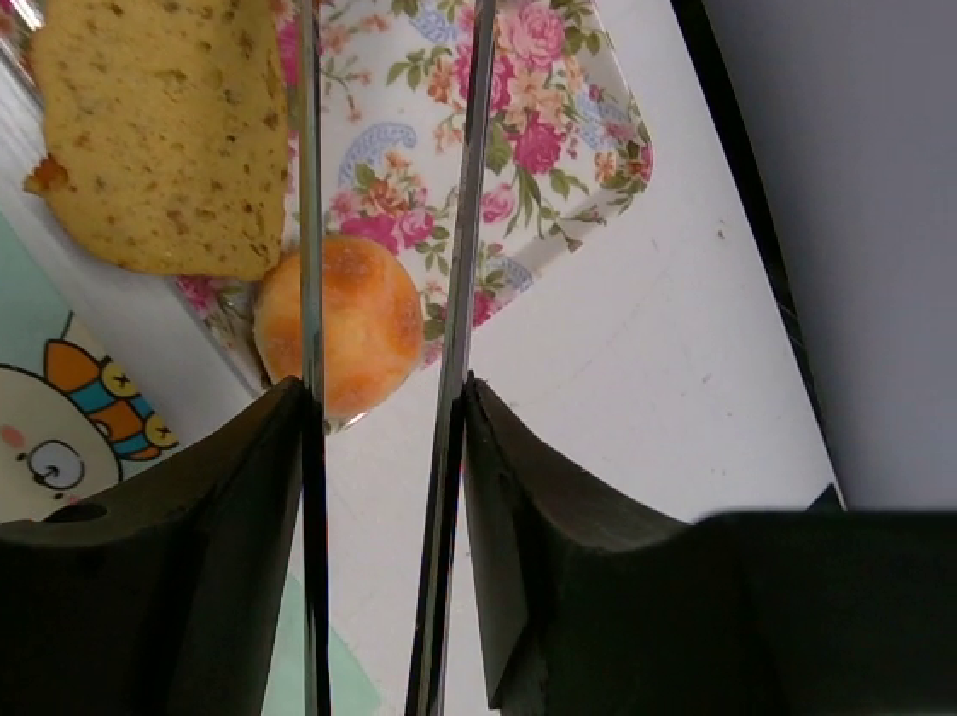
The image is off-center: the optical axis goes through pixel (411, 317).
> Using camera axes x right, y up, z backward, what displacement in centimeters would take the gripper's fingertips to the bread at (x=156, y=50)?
(-7.2, 9.9, -5.4)
